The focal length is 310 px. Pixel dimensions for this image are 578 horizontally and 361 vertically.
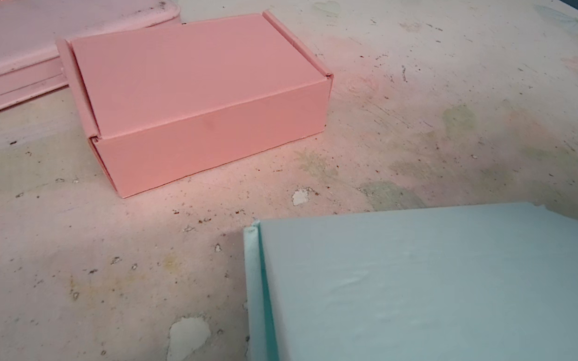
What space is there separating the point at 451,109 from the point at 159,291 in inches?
10.75

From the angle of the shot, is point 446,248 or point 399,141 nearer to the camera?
point 446,248

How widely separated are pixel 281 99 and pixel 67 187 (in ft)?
0.466

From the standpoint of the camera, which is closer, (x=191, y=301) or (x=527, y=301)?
(x=527, y=301)

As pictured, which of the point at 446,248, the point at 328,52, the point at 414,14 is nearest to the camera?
the point at 446,248

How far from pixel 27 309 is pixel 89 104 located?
0.104 metres

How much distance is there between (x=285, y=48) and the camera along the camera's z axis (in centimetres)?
24.3

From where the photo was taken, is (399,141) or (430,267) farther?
(399,141)

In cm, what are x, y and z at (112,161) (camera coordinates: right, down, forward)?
(-9.6, -0.9, 17.5)

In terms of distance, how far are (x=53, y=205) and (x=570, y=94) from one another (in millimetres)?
461

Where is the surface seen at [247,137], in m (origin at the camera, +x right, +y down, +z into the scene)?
(-0.027, -0.025, 0.213)

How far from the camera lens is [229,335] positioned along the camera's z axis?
14.7 centimetres

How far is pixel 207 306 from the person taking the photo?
6.12 inches

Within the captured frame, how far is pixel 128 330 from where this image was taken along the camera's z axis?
0.146 metres

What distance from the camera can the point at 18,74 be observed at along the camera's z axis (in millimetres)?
231

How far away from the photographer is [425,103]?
0.944 feet

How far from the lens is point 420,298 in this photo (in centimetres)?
9.1

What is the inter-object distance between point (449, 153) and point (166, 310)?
8.83 inches

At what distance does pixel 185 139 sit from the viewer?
0.624 feet

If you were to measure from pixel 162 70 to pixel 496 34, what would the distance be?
1.334 ft

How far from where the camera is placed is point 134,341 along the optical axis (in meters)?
0.143

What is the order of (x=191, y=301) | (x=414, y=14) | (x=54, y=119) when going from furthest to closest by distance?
(x=414, y=14) > (x=54, y=119) > (x=191, y=301)

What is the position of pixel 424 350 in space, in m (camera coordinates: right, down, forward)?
(0.033, 0.039, 0.073)
